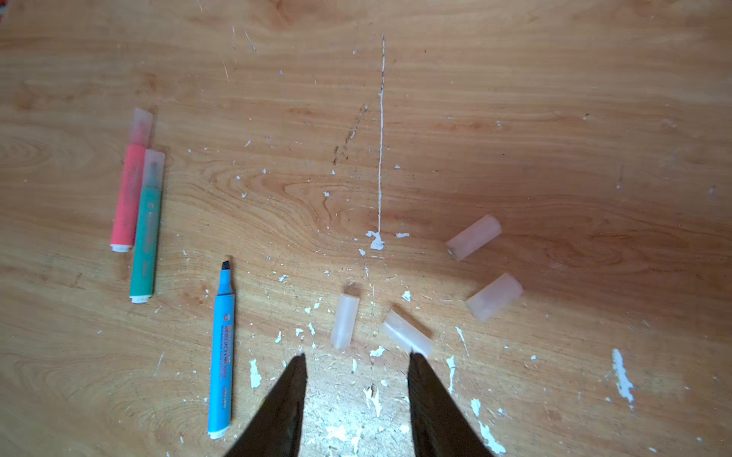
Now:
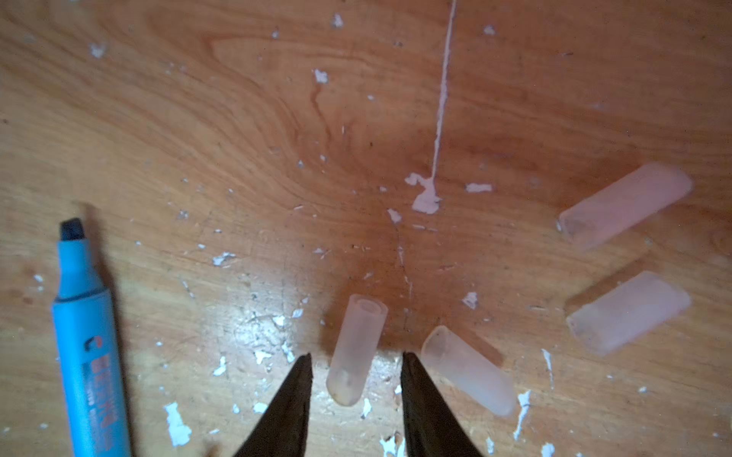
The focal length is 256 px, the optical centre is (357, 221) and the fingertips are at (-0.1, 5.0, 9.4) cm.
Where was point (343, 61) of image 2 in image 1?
[335, 187]
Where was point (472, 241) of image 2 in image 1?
[403, 262]
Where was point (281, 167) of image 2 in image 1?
[310, 233]
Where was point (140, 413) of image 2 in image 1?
[238, 365]
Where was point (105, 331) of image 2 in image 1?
[230, 313]
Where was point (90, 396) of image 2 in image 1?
[222, 346]
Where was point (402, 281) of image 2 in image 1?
[368, 286]
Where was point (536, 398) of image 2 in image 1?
[459, 362]
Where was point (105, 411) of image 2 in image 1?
[225, 356]
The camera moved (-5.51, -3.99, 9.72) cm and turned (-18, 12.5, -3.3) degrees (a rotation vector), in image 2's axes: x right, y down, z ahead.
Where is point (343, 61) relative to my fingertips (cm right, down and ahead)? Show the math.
Same point in image 1: (335, 187)
Lens distortion: small
Corrected for the turn = (335, 187) rotated by (18, -12.5, 3.3) degrees = (276, 91)
Disparity in x = 276 − 343 = -67 px
Pixels from centre = 276 − 357 = -81 px
Depth = (focal length × move right − pixels from centre × move ahead) / disparity = (256 × (-5.51) − (-81) × 9.72) / (-67) = (-1410.56 − (-787.32)) / (-67) = -623.24 / (-67) = 9.3 cm
Right of the camera ≈ -0.5 cm
Down from the camera ≈ -5.4 cm
Offset = (right, down, depth) − fingertips = (-0.5, -5.4, 9.3) − (-0.1, 5.0, 9.4) = (-0.4, -10.4, -0.1) cm
Between the fingers? no
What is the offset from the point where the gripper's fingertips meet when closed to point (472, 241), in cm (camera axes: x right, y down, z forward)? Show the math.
Same point in image 1: (403, 262)
Lens distortion: small
Corrected for the turn = (403, 262) rotated by (18, -12.5, 3.3) degrees = (346, 182)
Disparity in x = 346 − 472 = -126 px
Pixels from centre = 346 − 357 = -11 px
Depth = (focal length × move right − pixels from centre × move ahead) / disparity = (256 × (-5.51) − (-11) × 9.72) / (-126) = (-1410.56 − (-106.92)) / (-126) = -1303.64 / (-126) = 10.3 cm
Right of the camera = (x − centre x) × depth / focal length = (472 − 357) × 10.3 / 256 = 4.6 cm
Down from the camera = (y − centre y) × depth / focal length = (241 − 221) × 10.3 / 256 = 0.8 cm
Offset = (right, down, depth) − fingertips = (4.6, 0.8, 10.3) − (-0.1, 5.0, 9.4) = (4.7, -4.2, 0.9) cm
Between the fingers? no
